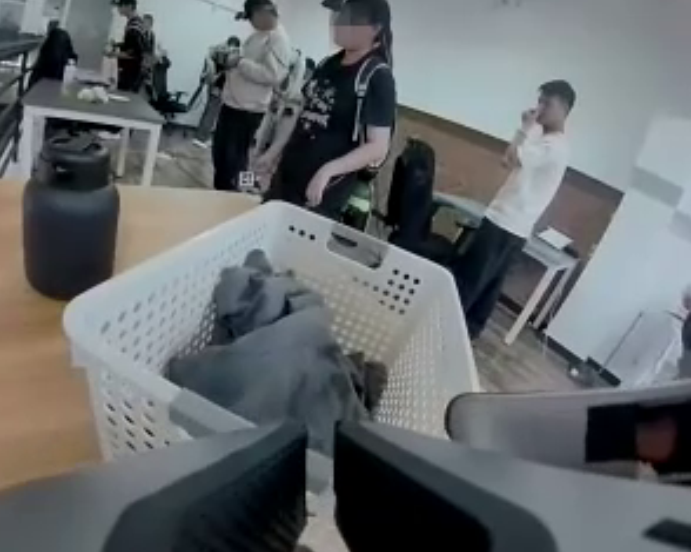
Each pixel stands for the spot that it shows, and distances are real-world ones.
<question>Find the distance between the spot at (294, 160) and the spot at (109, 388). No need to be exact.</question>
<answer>Approximately 4 feet.</answer>
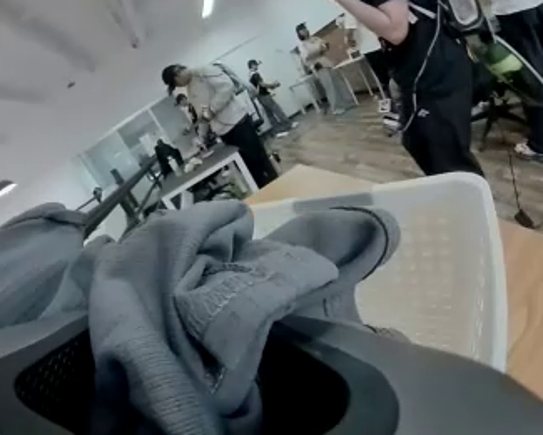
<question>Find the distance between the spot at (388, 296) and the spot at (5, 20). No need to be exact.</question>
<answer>Approximately 13 feet.</answer>
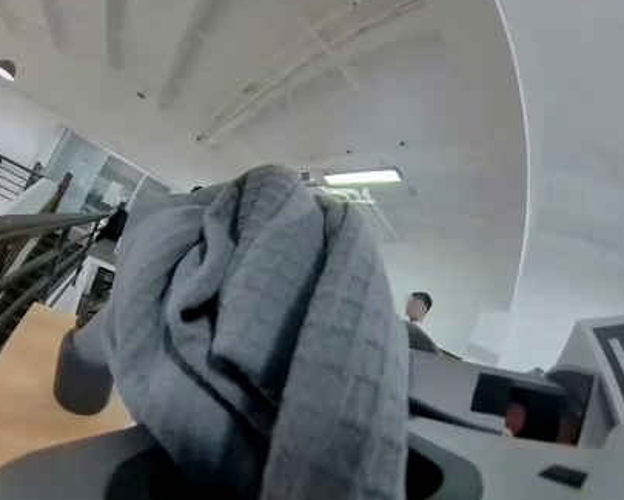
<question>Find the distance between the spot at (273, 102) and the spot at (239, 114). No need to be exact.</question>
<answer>Approximately 2 feet.</answer>
